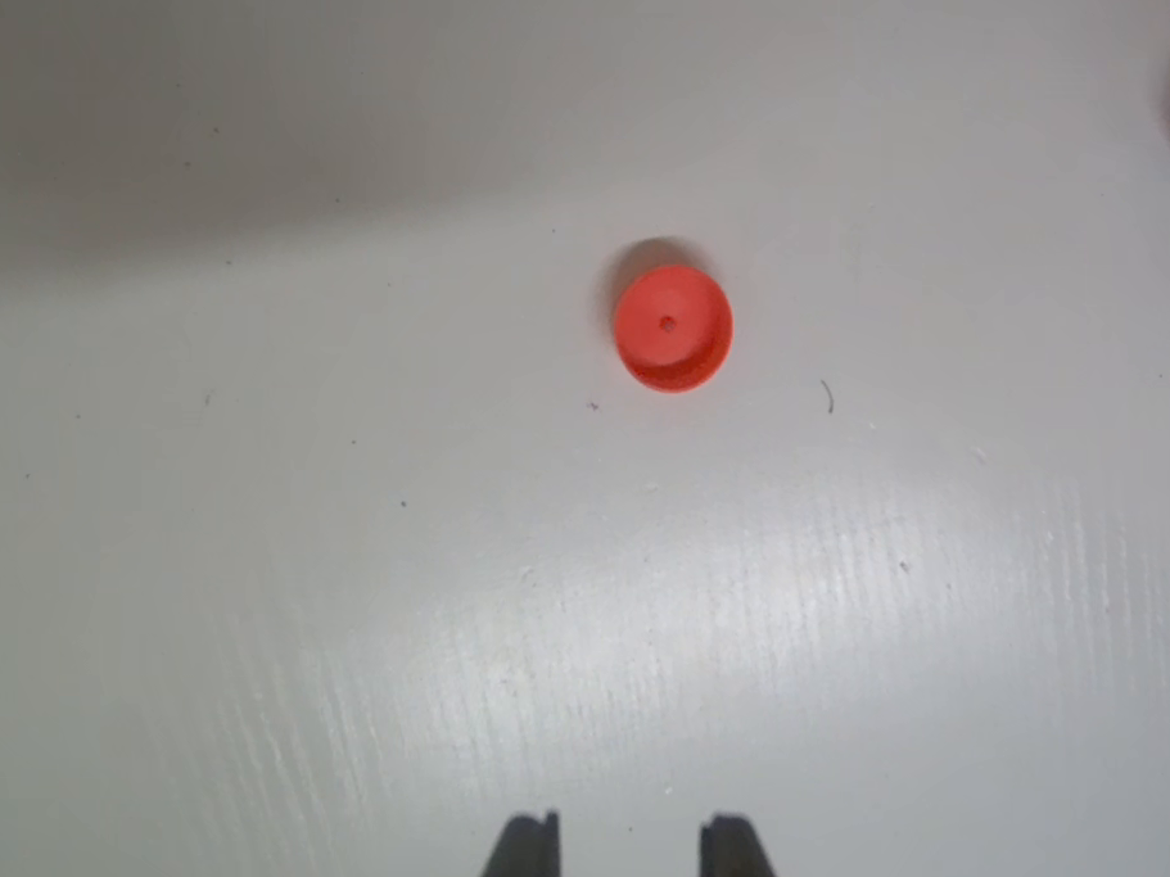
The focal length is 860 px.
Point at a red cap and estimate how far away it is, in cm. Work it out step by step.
Position in the image: (673, 310)
Endpoints: (630, 372), (717, 284)
Span in the image = √((717 − 630)² + (372 − 284)²) = 124 px
True span ≈ 2.7 cm
Distance from the camera = focal length × true span ÷ span in the image = 860 × 2.7 ÷ 124 = 18.7 cm
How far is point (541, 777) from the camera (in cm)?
21.0
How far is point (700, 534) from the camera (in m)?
0.205
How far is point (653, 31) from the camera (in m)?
0.181
